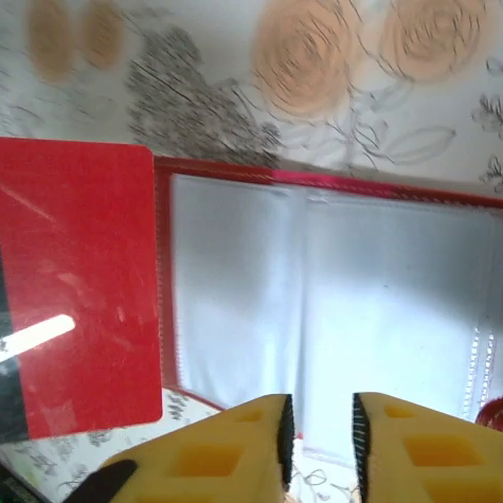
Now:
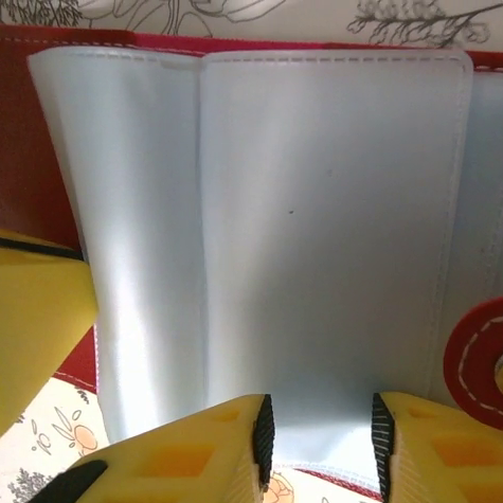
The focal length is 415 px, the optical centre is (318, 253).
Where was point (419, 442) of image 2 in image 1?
on the gripper
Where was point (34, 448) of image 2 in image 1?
hidden
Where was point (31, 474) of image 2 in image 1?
hidden
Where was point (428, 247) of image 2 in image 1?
out of view
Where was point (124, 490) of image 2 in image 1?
on the gripper
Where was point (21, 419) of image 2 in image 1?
[179, 419]
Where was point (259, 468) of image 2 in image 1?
on the gripper
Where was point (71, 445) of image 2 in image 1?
hidden
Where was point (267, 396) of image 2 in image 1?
on the gripper
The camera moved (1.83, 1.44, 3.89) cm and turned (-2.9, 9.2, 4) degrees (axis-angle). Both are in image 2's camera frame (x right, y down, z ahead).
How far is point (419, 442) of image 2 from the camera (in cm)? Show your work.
In image 1: it moves with the camera, so can't triangulate
Depth ≈ 6.7 cm
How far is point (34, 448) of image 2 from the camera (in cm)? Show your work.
In image 1: hidden, so can't triangulate
Depth ≈ 16.3 cm
